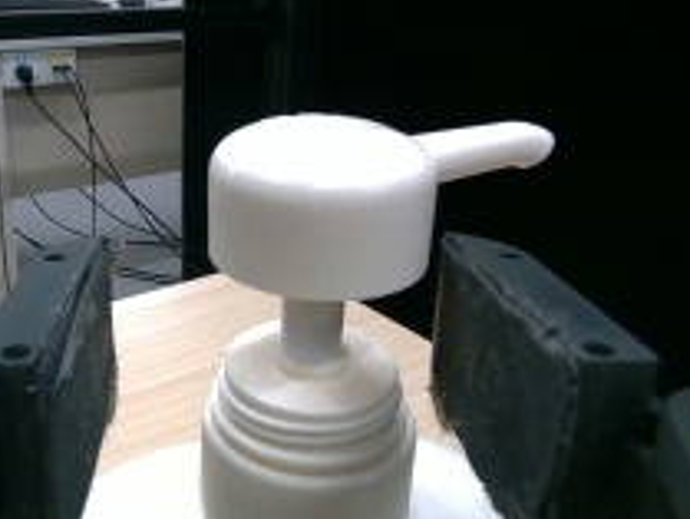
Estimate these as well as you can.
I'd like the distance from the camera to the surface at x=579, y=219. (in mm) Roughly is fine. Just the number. 1176
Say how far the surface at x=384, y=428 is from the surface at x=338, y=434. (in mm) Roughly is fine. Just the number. 10
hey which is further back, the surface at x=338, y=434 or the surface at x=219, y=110 surface at x=219, y=110
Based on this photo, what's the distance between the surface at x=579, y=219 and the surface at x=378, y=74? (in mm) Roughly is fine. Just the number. 438
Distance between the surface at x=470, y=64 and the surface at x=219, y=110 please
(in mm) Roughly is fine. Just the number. 492
